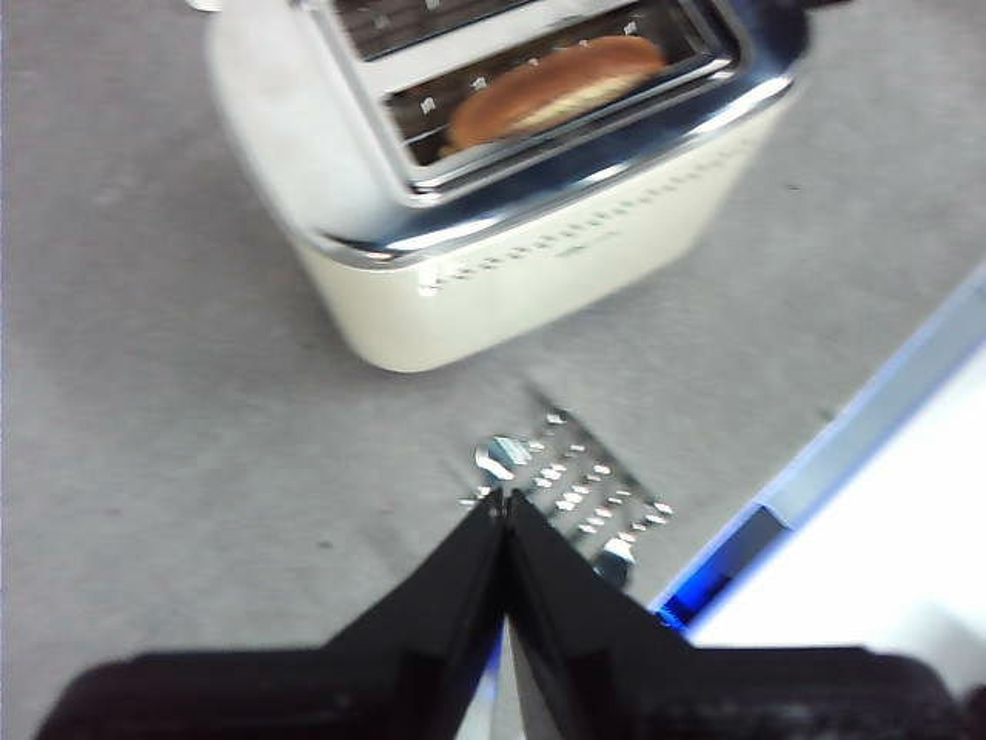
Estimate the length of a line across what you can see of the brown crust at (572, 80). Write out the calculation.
Real size ≈ 10.0 cm
Opposite edges: (447, 132), (654, 46)
Size in the image = √((654 - 447)² + (132 - 46)²) = 224 px
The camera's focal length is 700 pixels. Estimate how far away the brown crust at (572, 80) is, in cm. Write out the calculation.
Distance from the camera = focal length · real size / size in the image = 700 · 10.0 / 224 = 31.2 cm
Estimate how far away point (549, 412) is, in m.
0.437
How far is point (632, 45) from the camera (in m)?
0.304
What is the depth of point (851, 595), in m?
0.421
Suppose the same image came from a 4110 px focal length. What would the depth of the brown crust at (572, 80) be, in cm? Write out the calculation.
Distance from the camera = focal length · real size / size in the image = 4110 · 10.0 / 224 = 183.5 cm
